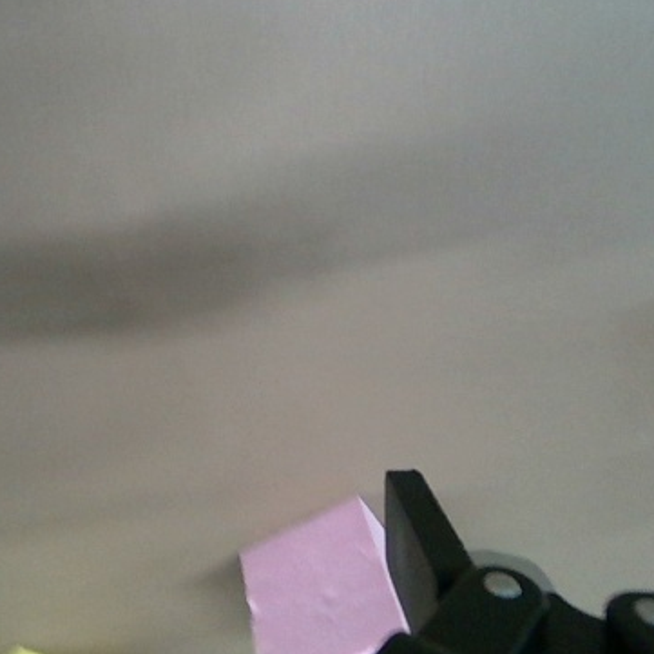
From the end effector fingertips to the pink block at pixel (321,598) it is 15.8 centimeters.
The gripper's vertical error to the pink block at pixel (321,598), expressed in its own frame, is 10.5 centimeters down.
